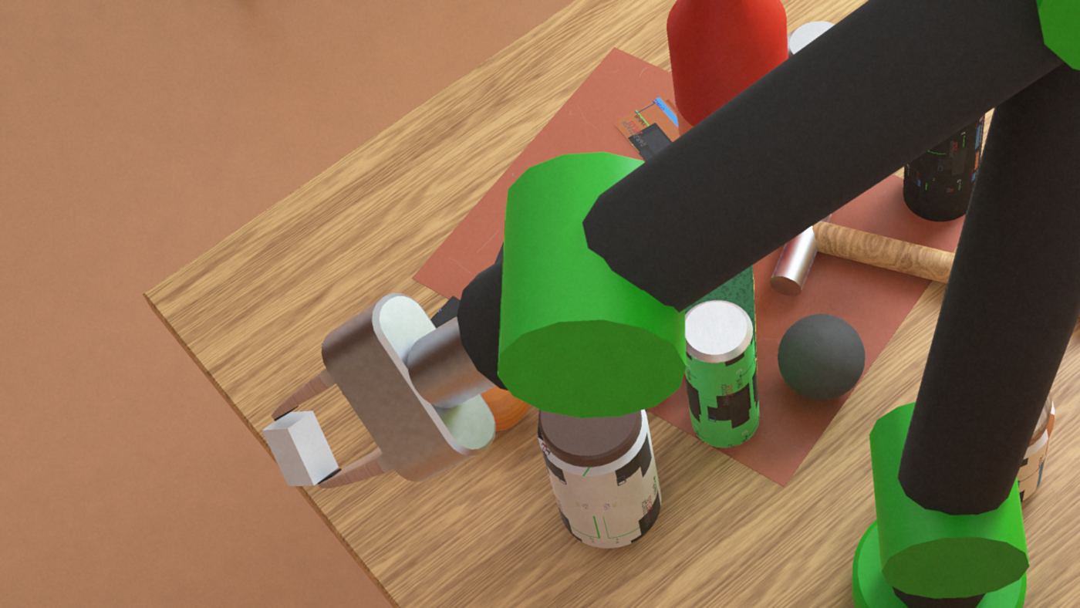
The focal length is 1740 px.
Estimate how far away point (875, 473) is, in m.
1.144
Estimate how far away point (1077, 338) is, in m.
1.355
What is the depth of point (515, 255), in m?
0.856
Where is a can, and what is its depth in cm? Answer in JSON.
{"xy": [721, 373], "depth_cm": 124.9}
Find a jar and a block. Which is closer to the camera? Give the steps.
Jar: at (602, 475), depth ≈ 121.1 cm
Block: at (300, 448), depth ≈ 108.3 cm
Depths: 108.3 < 121.1
Answer: block
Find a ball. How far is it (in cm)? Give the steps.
Location: (821, 356)
Opposite edges: (777, 357), (864, 357)
Size in the image = 864 − 777 = 87 px
Physical size ≈ 6.5 cm
Depth = focal length × physical size ÷ size in the image = 1740 × 6.5 ÷ 87 = 130.0 cm
